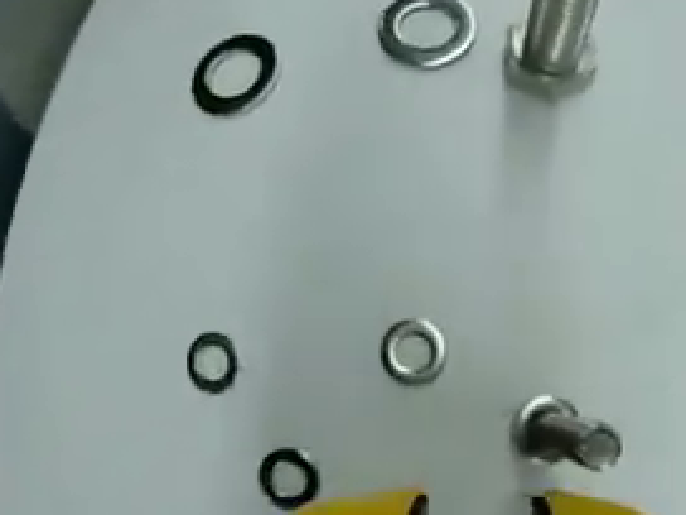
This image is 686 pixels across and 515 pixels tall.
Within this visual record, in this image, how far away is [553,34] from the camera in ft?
0.46

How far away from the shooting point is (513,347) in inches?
5.78

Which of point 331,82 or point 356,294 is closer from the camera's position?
point 356,294

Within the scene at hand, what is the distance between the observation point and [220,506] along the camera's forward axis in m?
0.15

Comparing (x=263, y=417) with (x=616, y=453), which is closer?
(x=616, y=453)

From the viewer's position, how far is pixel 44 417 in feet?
0.56

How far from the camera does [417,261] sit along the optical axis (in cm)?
15.8

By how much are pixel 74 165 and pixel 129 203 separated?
0.04 metres

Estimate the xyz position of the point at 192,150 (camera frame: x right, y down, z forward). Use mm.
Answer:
(-54, -38, 184)

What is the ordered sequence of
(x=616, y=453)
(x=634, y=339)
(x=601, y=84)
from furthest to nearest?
(x=601, y=84) → (x=634, y=339) → (x=616, y=453)

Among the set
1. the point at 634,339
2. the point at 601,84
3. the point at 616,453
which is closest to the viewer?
the point at 616,453

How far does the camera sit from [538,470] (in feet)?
0.45

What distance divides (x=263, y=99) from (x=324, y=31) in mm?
34

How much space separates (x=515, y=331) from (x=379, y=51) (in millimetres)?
107

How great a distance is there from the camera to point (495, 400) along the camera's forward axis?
0.14 metres

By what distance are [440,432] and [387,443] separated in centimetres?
1.6

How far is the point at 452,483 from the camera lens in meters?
0.14

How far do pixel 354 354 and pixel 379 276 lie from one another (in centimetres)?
2.4

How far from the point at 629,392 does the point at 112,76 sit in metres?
0.22

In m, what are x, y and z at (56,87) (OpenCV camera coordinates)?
(-0.132, -0.075, 0.209)

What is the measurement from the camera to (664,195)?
148 millimetres

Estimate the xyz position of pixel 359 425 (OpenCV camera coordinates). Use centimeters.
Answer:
(0.4, 4.8, 15.0)

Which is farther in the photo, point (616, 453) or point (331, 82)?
point (331, 82)
